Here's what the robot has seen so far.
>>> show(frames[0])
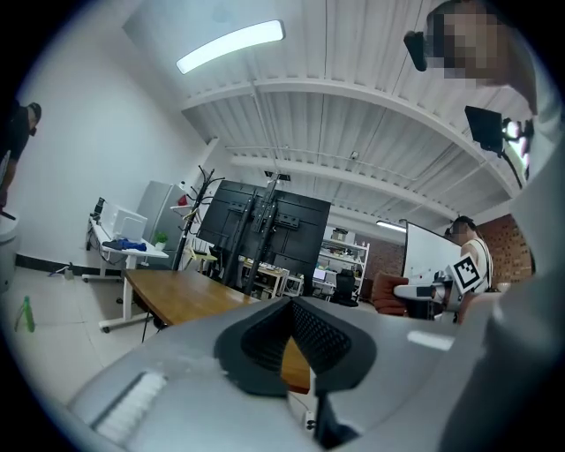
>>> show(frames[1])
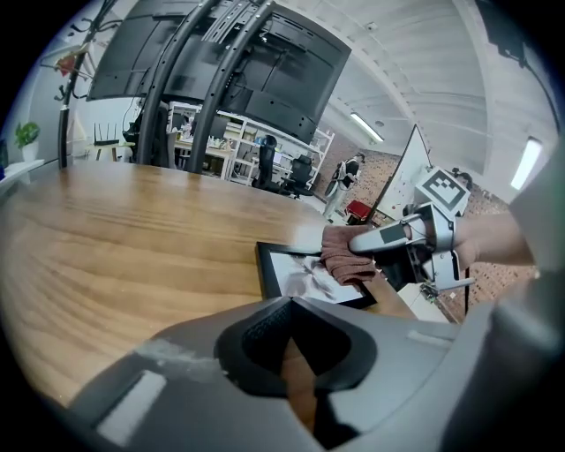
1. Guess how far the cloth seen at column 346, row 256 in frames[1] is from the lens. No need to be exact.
Roughly 0.2 m
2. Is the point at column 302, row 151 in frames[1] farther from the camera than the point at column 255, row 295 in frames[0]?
Yes
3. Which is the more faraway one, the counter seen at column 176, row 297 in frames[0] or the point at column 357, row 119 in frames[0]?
The point at column 357, row 119 in frames[0]
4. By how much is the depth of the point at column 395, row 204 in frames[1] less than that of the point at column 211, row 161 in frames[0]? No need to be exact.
1.2 m
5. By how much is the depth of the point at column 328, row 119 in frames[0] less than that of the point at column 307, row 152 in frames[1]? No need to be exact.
2.0 m
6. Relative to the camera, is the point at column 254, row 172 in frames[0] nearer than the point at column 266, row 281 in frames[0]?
Yes
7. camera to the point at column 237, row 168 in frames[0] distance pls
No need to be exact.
Roughly 3.1 m
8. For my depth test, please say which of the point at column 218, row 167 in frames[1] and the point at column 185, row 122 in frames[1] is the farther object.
The point at column 218, row 167 in frames[1]
